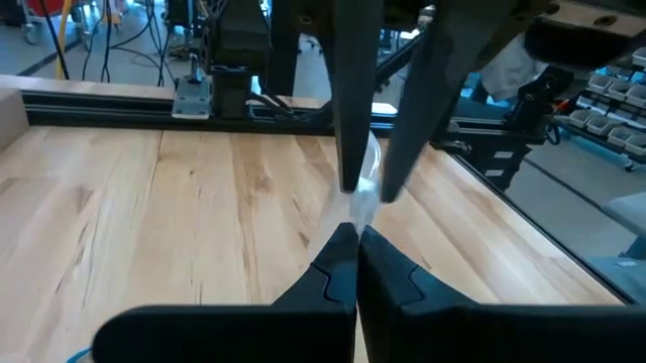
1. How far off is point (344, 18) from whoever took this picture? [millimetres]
96
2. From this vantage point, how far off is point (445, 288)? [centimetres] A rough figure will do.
6
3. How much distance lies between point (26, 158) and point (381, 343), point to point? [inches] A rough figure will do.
18
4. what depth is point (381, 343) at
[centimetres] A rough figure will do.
7
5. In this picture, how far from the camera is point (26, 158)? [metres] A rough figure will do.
0.35
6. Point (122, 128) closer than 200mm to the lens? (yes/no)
no
